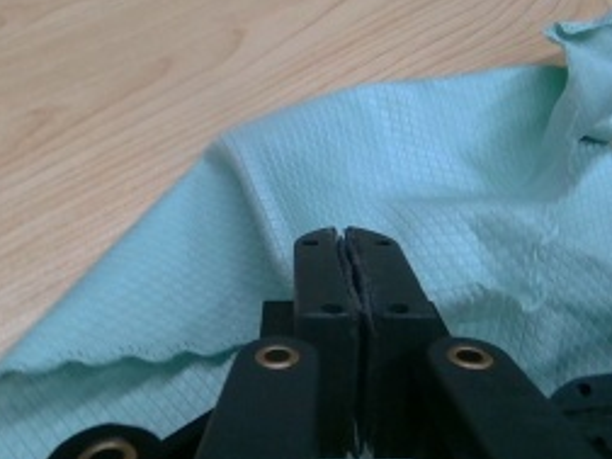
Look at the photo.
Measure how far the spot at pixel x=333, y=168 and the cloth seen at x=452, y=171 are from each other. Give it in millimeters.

About 44 mm.

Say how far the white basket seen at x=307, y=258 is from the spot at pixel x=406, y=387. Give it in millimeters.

White basket not visible.

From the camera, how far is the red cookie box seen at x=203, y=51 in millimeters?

Can't see any red cookie box.

